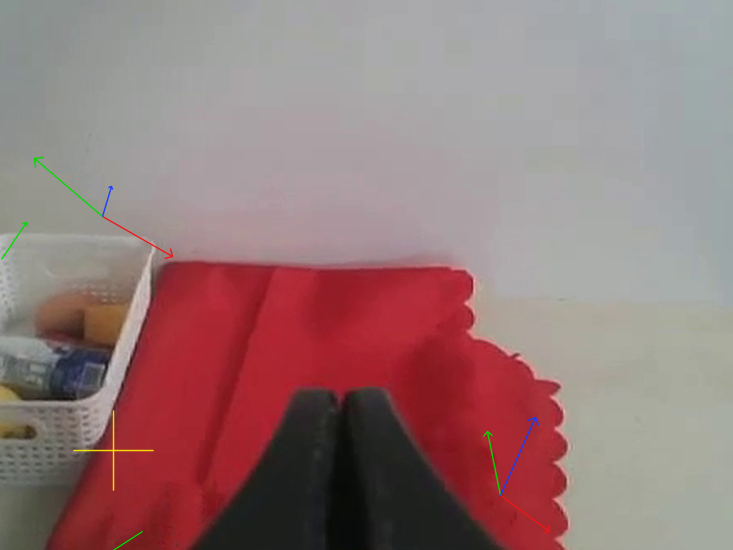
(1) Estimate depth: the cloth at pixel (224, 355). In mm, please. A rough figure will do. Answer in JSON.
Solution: {"result_mm": 697}
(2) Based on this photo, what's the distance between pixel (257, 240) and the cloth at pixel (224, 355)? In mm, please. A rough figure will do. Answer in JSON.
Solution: {"result_mm": 136}
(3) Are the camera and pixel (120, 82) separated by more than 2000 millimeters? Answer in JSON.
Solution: {"result": false}
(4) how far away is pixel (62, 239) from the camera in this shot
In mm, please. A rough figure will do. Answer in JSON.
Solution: {"result_mm": 717}
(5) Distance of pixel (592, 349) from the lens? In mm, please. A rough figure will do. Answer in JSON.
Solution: {"result_mm": 772}
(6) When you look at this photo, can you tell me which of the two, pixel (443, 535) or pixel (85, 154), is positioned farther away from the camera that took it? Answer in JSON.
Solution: {"result": "pixel (85, 154)"}
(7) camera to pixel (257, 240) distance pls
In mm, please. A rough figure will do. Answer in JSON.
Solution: {"result_mm": 787}
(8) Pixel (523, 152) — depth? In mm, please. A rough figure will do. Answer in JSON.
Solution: {"result_mm": 737}
